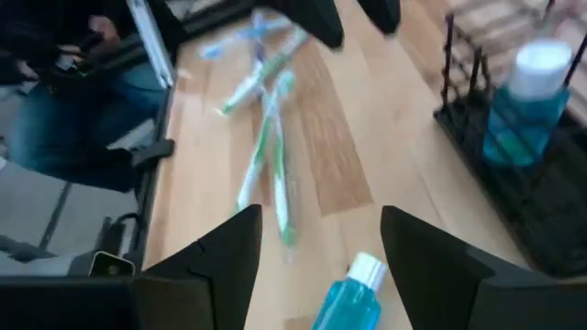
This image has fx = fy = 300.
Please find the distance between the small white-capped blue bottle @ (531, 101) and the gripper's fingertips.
Around 14.8 cm.

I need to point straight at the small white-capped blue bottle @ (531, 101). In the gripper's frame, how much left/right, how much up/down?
Right 12.4 cm, up 3.1 cm.

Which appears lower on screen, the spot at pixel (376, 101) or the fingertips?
The fingertips.

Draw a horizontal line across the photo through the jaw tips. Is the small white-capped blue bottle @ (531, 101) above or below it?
Above.

